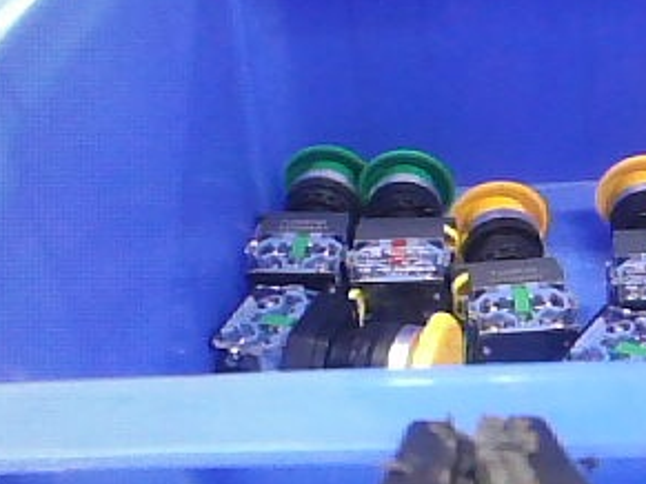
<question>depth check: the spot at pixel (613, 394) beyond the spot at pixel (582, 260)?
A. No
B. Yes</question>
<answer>A. No</answer>
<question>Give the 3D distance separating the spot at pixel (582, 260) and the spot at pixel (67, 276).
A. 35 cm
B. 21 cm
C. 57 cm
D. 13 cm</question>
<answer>B. 21 cm</answer>
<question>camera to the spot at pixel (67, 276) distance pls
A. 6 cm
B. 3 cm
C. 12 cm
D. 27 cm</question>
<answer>D. 27 cm</answer>
